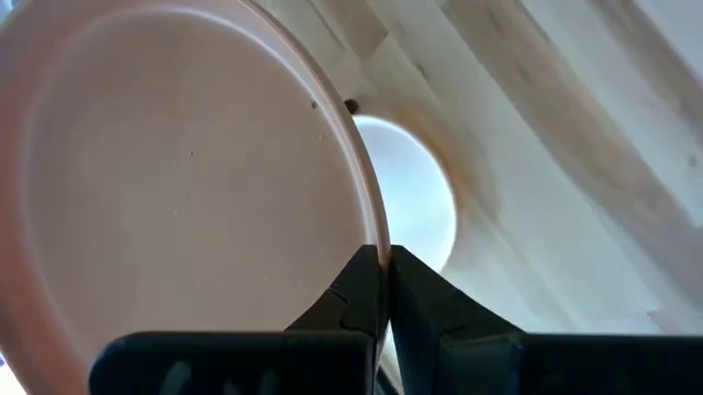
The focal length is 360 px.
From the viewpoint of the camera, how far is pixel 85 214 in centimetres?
15.4

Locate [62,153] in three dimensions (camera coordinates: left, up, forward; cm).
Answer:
(12.5, 2.0, 15.0)

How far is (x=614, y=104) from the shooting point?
231mm

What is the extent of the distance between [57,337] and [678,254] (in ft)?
1.189

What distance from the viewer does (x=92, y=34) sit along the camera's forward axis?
133 millimetres

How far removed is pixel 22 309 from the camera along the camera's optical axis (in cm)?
15.7

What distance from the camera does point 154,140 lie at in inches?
5.44

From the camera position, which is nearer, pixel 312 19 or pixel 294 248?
pixel 294 248

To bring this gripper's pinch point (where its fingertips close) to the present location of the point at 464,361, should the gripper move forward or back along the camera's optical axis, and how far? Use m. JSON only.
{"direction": "back", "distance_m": 0.059}

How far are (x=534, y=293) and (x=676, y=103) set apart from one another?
6.80 inches

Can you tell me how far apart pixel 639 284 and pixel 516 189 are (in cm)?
10.8

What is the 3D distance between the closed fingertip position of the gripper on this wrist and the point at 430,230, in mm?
251

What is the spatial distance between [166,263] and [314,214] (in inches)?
2.90

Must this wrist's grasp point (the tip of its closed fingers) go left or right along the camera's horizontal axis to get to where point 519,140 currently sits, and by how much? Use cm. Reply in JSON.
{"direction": "right", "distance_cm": 11.8}

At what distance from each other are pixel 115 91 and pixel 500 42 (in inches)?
9.67

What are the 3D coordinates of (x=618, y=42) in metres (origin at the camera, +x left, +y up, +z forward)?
(-0.165, 0.099, 0.219)

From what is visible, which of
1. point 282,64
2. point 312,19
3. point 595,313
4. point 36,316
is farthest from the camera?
point 312,19

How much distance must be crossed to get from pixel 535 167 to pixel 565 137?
3.0 centimetres

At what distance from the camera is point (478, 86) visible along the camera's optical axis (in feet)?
0.915

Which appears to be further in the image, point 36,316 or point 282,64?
point 36,316

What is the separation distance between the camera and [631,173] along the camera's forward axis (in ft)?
0.780

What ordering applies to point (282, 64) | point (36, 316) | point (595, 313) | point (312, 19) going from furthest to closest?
point (312, 19)
point (595, 313)
point (36, 316)
point (282, 64)

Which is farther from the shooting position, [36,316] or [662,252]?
[662,252]

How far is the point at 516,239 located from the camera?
30.1 centimetres

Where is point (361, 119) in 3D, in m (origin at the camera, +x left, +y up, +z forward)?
(-0.008, 0.079, 0.343)

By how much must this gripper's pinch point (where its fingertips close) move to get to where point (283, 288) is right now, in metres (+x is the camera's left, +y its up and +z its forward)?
(0.035, -0.013, 0.019)

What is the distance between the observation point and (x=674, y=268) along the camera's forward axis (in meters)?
0.240
